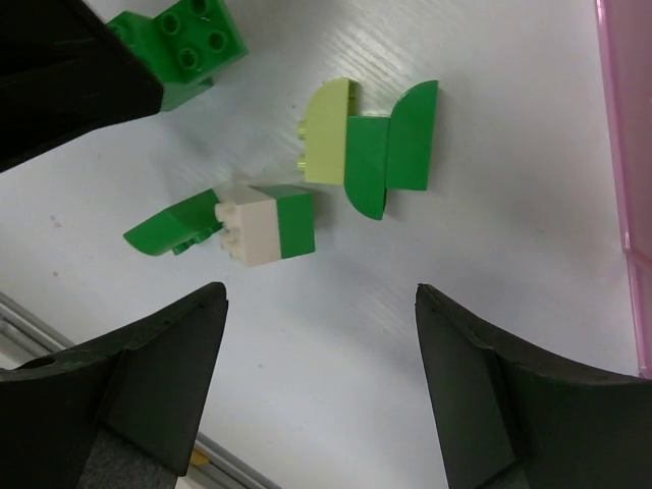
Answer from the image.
Question: Would a person facing the camera see the green brick seen at (295, 208) to the right of the dark green lego seen at (194, 40)?
Answer: No.

Question: Annotating this image, I draw a line starting at the gripper and ending at the dark green lego seen at (194, 40). Does it head right or left?
Answer: Left.

Question: Ranking the objects by how close they appear to the image's bottom edge, closest first, does the dark green lego seen at (194, 40) rank above the green brick seen at (295, 208)?
Answer: No.

Question: Were the photo printed and hung upside down on a wall, which of the dark green lego seen at (194, 40) or the green brick seen at (295, 208) would be seen nearer the floor?
Answer: The dark green lego.

